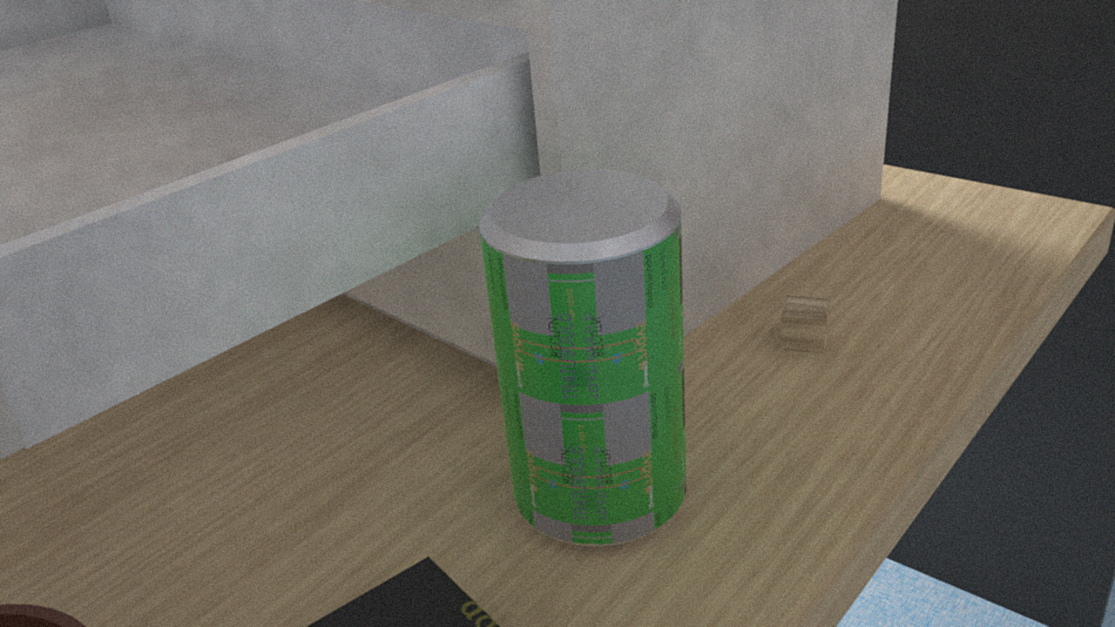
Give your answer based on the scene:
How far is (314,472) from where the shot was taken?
1.367 feet

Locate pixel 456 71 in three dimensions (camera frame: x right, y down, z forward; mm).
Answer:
(-48, -116, 489)

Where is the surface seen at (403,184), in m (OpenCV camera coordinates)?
(-0.054, -0.045, 0.357)

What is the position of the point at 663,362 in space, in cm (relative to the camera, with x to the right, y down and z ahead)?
(3.5, 1.6, 33.4)

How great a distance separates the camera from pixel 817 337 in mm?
459

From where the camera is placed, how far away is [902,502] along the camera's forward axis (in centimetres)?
38.5

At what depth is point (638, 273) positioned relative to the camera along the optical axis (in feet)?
1.020

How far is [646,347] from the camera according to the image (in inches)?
12.81

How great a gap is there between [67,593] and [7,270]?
15.4 centimetres

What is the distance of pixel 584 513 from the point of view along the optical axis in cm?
35.3

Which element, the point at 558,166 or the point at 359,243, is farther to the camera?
the point at 558,166

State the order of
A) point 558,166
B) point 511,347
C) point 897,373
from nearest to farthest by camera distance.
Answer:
point 511,347
point 558,166
point 897,373

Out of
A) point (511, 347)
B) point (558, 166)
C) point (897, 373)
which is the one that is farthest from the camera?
point (897, 373)

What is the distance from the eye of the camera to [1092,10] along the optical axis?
0.831 metres

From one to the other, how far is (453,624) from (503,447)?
12.4cm

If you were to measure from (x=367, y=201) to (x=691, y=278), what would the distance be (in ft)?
0.595

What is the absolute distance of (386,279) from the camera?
1.598ft

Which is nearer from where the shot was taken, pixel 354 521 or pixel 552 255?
pixel 552 255

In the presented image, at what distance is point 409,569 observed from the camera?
325mm

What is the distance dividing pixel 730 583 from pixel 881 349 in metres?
0.165

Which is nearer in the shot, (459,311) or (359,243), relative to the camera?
(359,243)

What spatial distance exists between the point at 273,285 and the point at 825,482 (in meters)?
0.215

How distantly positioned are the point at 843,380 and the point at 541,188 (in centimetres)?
17.9
